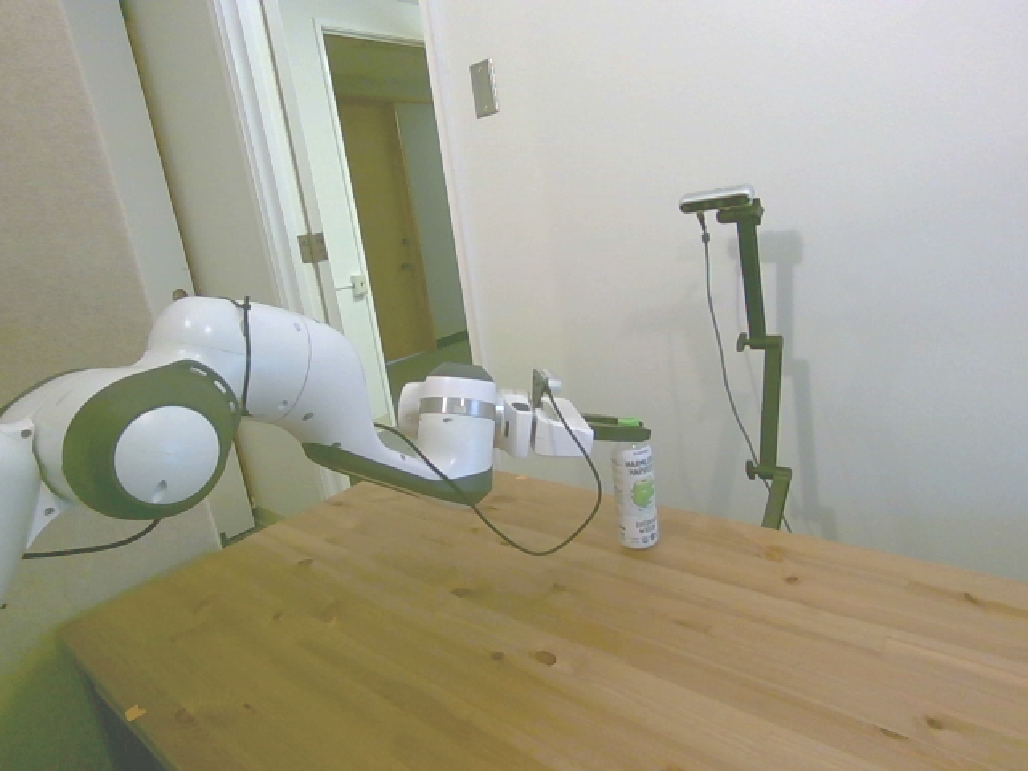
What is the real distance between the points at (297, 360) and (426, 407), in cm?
21.5
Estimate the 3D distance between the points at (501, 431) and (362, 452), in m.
0.24
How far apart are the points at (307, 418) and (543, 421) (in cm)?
30.8
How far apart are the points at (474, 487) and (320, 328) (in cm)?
25.9
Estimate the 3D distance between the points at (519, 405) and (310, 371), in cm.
31.5
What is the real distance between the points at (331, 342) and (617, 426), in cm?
42.8
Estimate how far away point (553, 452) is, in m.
0.81
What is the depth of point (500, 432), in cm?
85.9
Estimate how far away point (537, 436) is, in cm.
81.9
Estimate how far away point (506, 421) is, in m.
0.85
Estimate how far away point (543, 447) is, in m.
0.81
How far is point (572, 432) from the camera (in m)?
0.81
